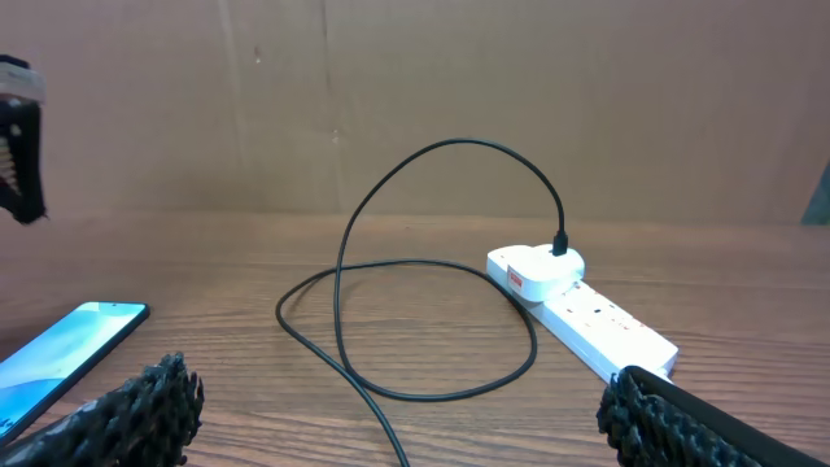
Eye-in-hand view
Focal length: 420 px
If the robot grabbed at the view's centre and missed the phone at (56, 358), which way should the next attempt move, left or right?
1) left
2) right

1

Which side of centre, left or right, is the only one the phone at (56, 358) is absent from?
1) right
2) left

1

